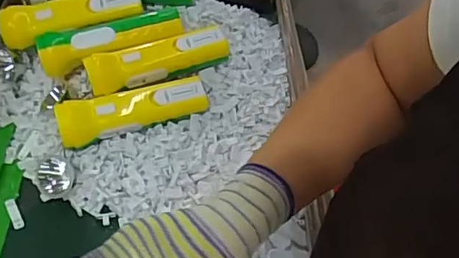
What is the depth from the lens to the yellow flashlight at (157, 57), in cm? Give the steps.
Edge pixels: (87, 77), (228, 42)
Real size across the line of sight ≈ 16.6 cm
Apparent size = √((228 - 87)² + (77 - 42)²) = 145 px
Focal length ≈ 490 px
Distance from the camera = focal length · real size / apparent size = 490 · 16.6 / 145 = 56.1 cm
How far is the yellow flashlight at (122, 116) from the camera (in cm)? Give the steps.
Edge pixels: (58, 127), (208, 97)
Real size across the line of sight ≈ 16.9 cm
Apparent size = √((208 - 58)² + (127 - 97)²) = 153 px
Distance from the camera = focal length · real size / apparent size = 490 · 16.9 / 153 = 54.1 cm
